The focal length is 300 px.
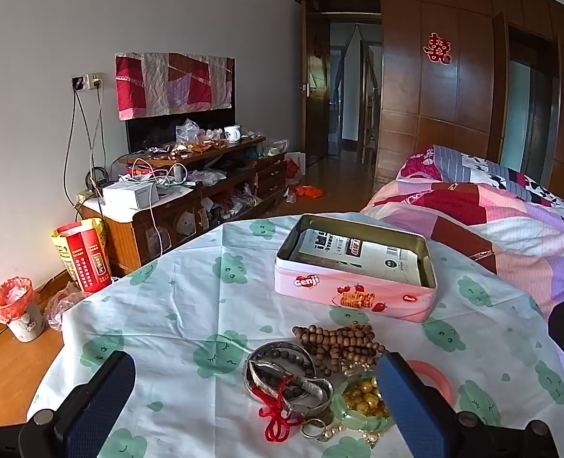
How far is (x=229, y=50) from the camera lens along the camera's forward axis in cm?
195.0

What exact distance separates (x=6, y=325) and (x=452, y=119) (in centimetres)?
374.1

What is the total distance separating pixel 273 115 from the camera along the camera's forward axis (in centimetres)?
265.3

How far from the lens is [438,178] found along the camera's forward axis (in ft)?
4.142

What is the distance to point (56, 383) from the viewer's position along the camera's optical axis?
195 millimetres

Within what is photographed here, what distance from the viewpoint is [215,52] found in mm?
1831

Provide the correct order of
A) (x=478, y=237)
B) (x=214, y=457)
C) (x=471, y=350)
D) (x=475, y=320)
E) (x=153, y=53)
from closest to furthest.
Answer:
(x=214, y=457)
(x=471, y=350)
(x=475, y=320)
(x=478, y=237)
(x=153, y=53)

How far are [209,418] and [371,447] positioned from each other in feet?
0.434

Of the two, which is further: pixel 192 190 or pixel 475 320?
pixel 192 190

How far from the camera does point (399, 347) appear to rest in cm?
27.9

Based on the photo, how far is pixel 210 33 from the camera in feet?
5.711

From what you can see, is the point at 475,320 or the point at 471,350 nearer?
the point at 471,350

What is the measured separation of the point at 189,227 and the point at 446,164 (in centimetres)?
130.3

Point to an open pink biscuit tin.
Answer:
(353, 270)

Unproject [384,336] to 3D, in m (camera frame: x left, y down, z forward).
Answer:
(-0.113, 0.112, 0.294)

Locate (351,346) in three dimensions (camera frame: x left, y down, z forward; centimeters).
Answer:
(-6.8, 11.0, 26.4)

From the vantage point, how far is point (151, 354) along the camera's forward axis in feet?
0.794

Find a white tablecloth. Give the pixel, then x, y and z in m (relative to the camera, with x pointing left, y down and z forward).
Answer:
[174,333], at (0.109, 0.105, 0.276)

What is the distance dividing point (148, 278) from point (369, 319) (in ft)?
0.920
